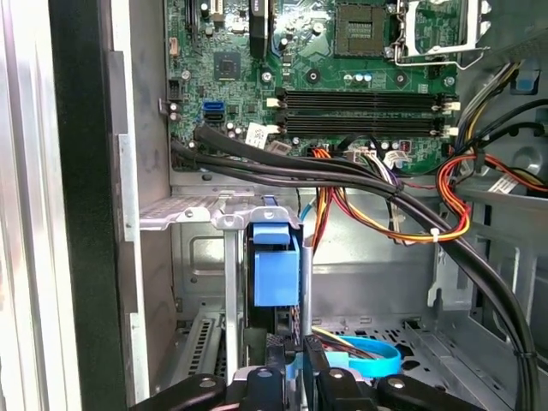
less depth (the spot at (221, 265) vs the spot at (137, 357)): the spot at (137, 357)
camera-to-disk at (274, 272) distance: 16 centimeters
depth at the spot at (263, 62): 28 centimeters
